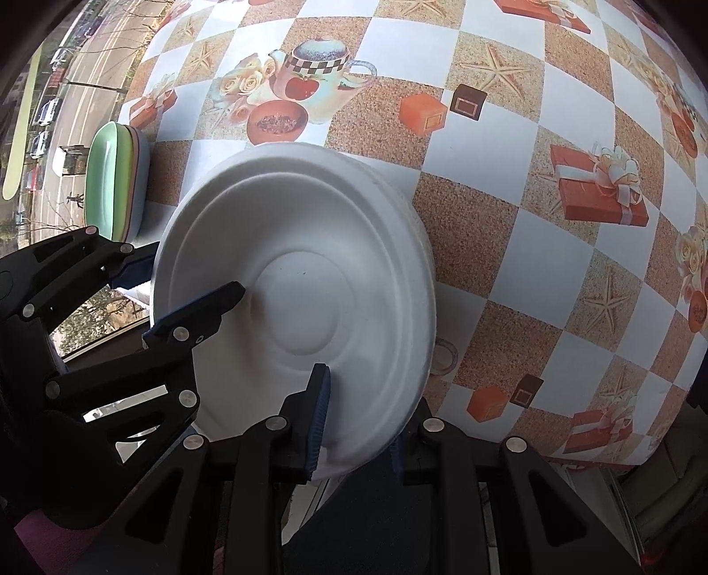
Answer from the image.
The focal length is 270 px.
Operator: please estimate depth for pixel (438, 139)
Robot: 7.0 inches.
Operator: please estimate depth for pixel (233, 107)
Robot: 8.1 inches.
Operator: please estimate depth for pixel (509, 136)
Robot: 6.3 inches.
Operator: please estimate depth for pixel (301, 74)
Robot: 7.2 inches.
